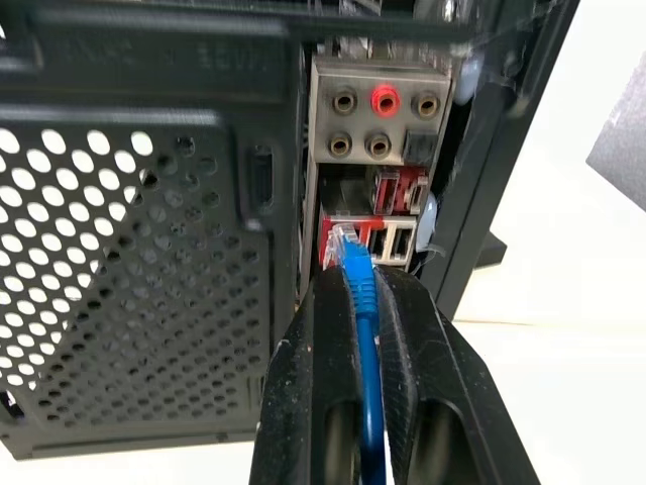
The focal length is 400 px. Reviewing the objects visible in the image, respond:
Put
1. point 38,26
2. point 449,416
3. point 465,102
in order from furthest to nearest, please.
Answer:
point 465,102, point 38,26, point 449,416

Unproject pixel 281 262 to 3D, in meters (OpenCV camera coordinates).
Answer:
(-0.013, 0.007, 0.140)

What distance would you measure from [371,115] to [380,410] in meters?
0.080

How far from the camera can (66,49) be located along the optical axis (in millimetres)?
92

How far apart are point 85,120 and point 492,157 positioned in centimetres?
11.7

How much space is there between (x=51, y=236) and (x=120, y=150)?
3.9 cm

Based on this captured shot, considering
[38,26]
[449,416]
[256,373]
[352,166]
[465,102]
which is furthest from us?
[256,373]

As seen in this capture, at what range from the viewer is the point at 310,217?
0.449 ft

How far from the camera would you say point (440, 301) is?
0.533ft

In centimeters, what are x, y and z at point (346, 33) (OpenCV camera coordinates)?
(0.7, -5.3, 10.0)

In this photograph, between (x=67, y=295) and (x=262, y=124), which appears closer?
(x=262, y=124)

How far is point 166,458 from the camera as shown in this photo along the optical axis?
7.82 inches

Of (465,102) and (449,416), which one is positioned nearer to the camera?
(449,416)

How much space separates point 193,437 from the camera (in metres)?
0.199

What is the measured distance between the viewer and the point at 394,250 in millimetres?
147

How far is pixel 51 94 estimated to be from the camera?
9.8cm

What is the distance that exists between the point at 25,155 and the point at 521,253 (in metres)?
0.364

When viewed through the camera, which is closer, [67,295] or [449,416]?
[449,416]

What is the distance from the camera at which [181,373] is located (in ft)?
0.544

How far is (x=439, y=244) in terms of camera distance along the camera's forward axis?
144 mm

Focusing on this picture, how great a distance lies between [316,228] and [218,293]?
0.042m

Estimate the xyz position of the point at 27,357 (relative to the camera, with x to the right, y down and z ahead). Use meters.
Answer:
(-0.110, 0.043, 0.148)
